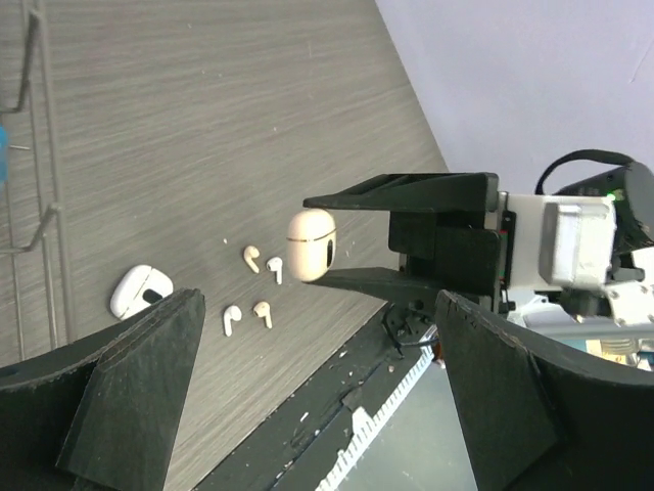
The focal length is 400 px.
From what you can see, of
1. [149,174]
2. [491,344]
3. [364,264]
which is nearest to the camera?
[491,344]

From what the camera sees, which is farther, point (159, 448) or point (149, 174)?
point (149, 174)

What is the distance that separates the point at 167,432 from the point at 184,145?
1.241 ft

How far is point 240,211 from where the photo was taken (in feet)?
1.529

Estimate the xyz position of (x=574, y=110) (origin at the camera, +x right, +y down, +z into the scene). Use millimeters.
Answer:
(407, -225, 655)

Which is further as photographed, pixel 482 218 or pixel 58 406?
pixel 482 218

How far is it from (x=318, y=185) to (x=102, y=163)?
26.8cm

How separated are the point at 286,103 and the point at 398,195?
35.0 centimetres

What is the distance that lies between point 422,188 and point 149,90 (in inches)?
12.99

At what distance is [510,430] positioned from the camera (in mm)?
89

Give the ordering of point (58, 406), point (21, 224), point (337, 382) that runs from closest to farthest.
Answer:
point (58, 406), point (21, 224), point (337, 382)

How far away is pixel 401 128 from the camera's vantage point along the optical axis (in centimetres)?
71.8

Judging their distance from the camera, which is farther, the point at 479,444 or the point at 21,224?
the point at 21,224

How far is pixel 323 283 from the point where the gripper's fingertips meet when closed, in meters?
0.119

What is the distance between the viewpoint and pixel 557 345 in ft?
0.296

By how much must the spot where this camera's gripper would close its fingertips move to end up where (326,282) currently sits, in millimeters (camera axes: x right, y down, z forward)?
(2, 5, 118)

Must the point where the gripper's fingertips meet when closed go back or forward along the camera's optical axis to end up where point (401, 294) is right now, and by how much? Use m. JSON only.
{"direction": "forward", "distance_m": 0.113}

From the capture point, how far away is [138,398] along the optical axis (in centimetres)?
9.7

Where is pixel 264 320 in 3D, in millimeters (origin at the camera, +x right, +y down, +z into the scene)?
(-73, 83, 456)

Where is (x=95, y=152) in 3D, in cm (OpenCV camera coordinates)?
(-21.9, -8.9, 37.4)

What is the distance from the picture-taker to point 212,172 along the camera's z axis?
45.1 centimetres

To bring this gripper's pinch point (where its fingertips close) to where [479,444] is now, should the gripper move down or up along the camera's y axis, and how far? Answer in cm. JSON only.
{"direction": "down", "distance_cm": 3.4}

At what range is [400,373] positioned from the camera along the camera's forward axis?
581 millimetres

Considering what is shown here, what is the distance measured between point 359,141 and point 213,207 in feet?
0.942

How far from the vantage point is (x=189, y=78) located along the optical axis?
458 mm

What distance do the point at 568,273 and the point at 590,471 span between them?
0.152 meters

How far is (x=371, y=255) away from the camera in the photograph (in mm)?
597
